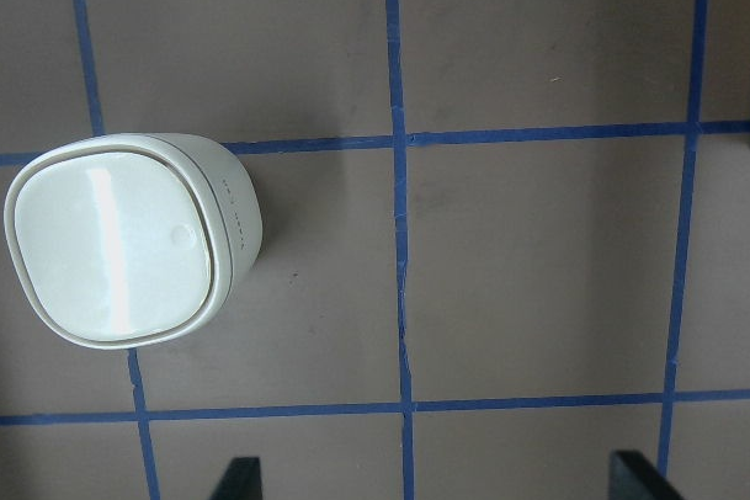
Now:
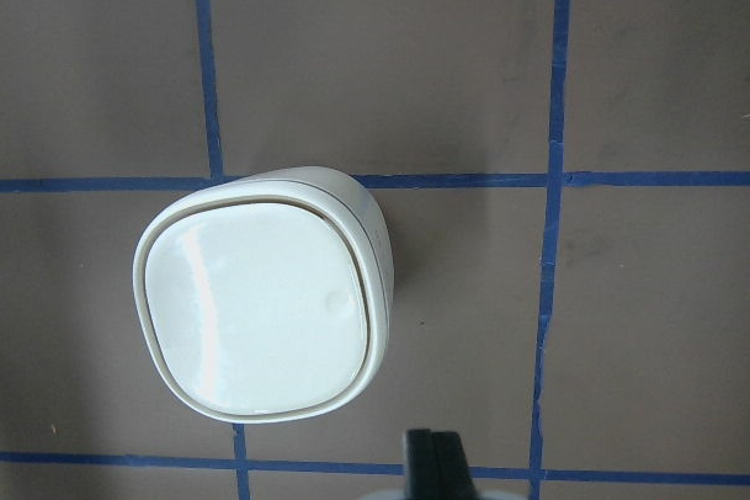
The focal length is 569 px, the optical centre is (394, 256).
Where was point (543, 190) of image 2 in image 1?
[390, 150]
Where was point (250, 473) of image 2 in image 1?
[151, 424]
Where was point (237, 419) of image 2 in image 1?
[104, 345]
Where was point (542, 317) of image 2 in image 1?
[399, 263]
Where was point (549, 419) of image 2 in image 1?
[415, 355]
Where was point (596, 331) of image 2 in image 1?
[447, 274]
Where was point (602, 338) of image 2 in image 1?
[453, 279]
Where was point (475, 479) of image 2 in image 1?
[355, 415]
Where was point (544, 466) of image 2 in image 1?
[414, 398]
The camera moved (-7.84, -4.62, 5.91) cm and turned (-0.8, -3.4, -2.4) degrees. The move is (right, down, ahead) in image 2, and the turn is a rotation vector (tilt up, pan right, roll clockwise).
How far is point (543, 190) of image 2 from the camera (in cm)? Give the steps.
In image 1: (390, 150)
Lens distortion: small
With the camera's turn undone = (390, 150) rotated by (0.8, 3.4, 2.4) degrees = (428, 142)
Parallax in x = 428 - 543 = -115 px
Pixels from centre = 428 - 394 = 34 px
Depth = (focal length × move right - pixels from centre × move ahead) / parallax = (569 × (-7.84) - 34 × 5.91) / (-115) = (-4460.96 - 200.94) / (-115) = -4661.9 / (-115) = 40.5 cm
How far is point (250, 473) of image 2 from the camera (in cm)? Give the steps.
In image 1: (151, 424)
Lens distortion: small
With the camera's turn undone = (151, 424) rotated by (0.8, 3.4, 2.4) degrees = (184, 402)
Parallax in y = 402 - 473 = -71 px
Pixels from centre = 402 - 256 = 146 px
Depth = (focal length × move down - pixels from centre × move ahead) / parallax = (569 × (-4.62) - 146 × 5.91) / (-71) = (-2628.78 - 862.86) / (-71) = -3491.64 / (-71) = 49.2 cm
